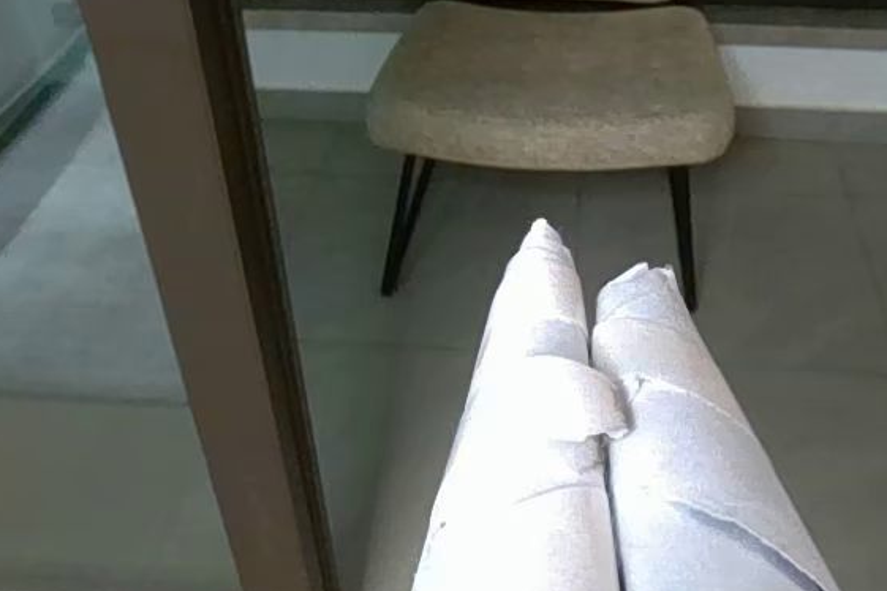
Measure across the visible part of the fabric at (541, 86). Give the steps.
Actual span ≈ 62.2 cm
Edges: (376, 83), (730, 91)
Apparent span = √((730 - 376)² + (91 - 83)²) = 354 px
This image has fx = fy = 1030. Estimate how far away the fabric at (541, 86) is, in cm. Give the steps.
Depth = focal length × actual span / apparent span = 1030 × 62.2 / 354 = 181.0 cm
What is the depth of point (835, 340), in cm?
181.9
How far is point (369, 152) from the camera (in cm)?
221.9
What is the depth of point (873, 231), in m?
2.027
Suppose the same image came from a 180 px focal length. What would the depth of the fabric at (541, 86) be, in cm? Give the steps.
Depth = focal length × actual span / apparent span = 180 × 62.2 / 354 = 31.6 cm
